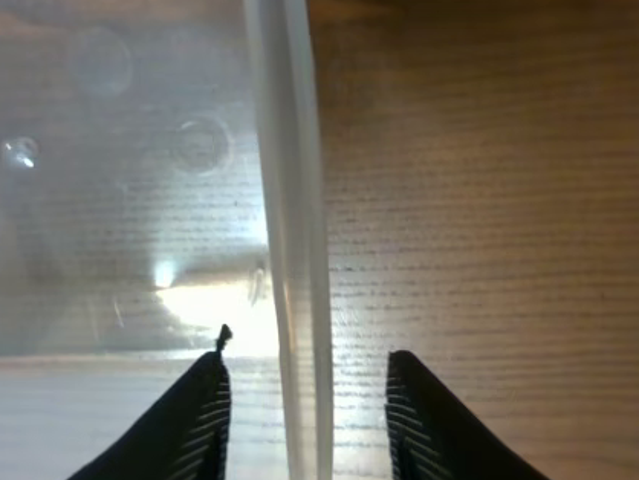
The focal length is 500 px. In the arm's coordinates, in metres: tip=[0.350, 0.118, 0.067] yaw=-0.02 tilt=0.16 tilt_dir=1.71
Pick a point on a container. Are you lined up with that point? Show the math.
Container: at (74, 204)
Where the gripper would land: (312, 250)
Offset right in the picture ≈ -0.081 m
Offset up in the picture ≈ 0.016 m
Picture right, in the arm's axes = (cos(yaw), sin(yaw)) = (cos(-0.02), sin(-0.02)) = (1.000, -0.020)
Picture up, in the arm's axes = (-sin(yaw), cos(yaw)) = (0.020, 1.000)
Move = offset right × picture right + offset up × picture up = -0.081 × (1.000, -0.020) + 0.016 × (0.020, 1.000) = (-0.081, 0.018) m
Target = tip + move = (0.350, 0.118) + (-0.081, 0.018) = (0.269, 0.136) m
Distance to move = √((-0.081)² + 0.018²) = 0.083 m
Lined up (within 0.02 m)? 0.083 ≥ 0.02, so no
